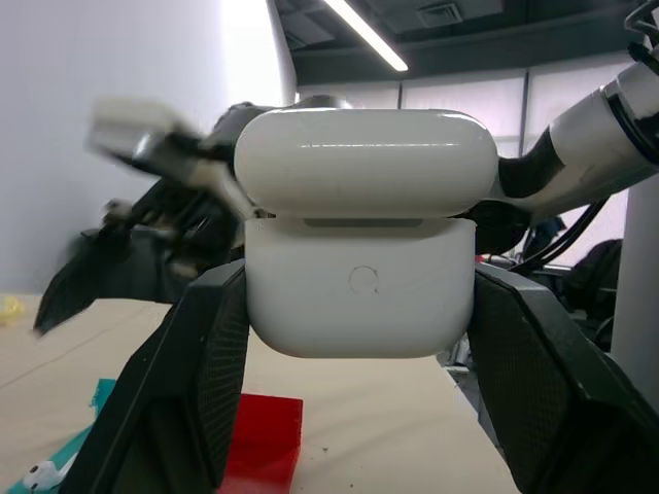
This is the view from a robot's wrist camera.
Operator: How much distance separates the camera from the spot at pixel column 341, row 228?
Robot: Close to 9 centimeters.
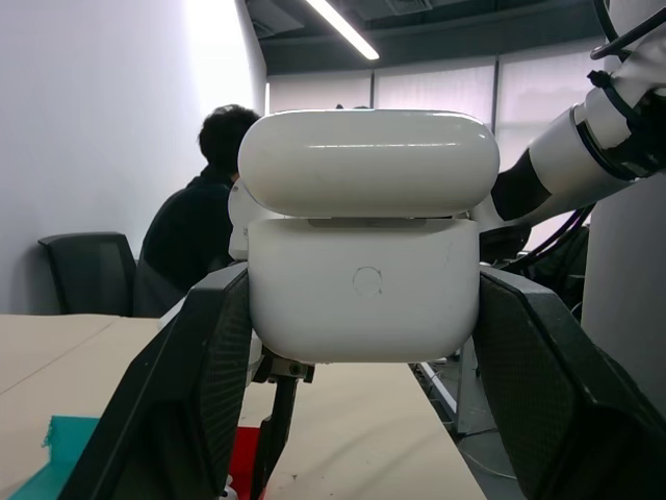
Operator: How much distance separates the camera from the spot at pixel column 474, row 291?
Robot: Close to 9 centimeters.
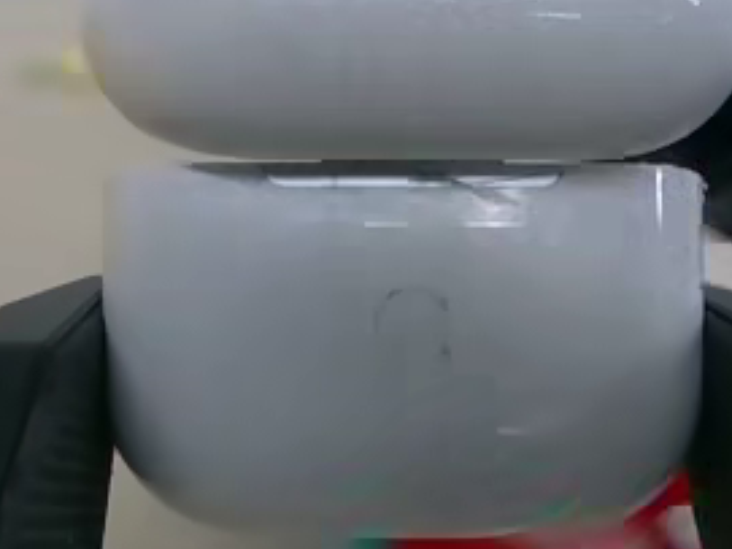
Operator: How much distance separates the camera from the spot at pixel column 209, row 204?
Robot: Close to 8 centimeters.
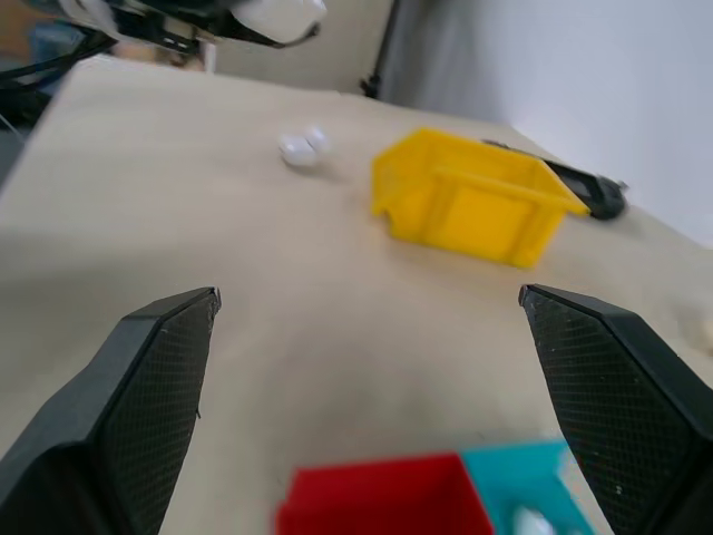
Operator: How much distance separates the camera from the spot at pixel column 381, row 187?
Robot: Close to 44 centimeters.
